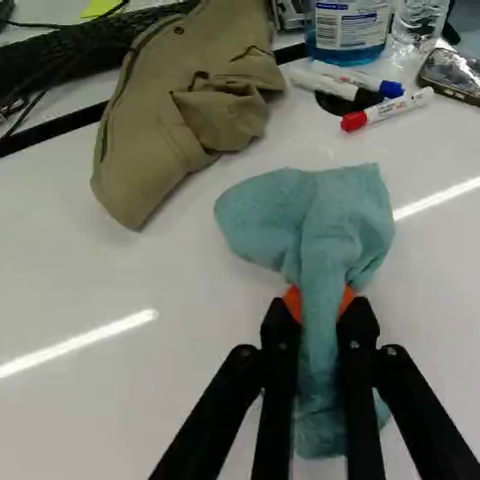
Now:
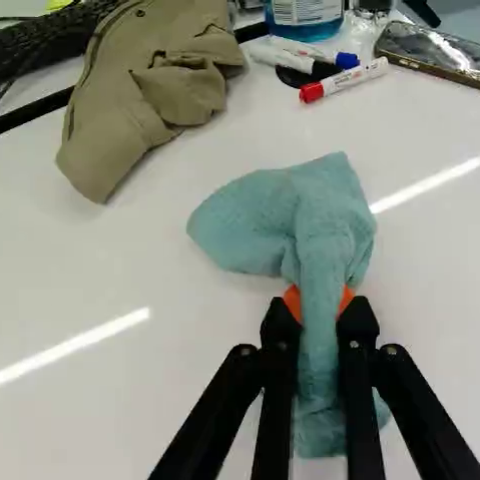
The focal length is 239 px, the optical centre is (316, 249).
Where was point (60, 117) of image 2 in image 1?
[94, 135]
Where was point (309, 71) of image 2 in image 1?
[351, 98]
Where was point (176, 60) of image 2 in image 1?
[220, 85]
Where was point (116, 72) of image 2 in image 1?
[155, 92]
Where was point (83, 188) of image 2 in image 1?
[119, 216]
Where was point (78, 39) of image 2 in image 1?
[114, 53]
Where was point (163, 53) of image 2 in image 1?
[204, 74]
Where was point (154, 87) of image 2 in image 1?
[195, 111]
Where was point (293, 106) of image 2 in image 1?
[333, 134]
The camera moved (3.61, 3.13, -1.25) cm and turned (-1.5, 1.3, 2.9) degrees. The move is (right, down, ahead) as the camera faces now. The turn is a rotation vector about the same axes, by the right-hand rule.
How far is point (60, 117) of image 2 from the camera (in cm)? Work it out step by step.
Same point in image 1: (94, 135)
Lens distortion: too large to triangulate
Depth by eye ≈ 29.1 cm
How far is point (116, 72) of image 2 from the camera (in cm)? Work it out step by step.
Same point in image 1: (155, 92)
Lens distortion: too large to triangulate
Depth by eye ≈ 26.9 cm
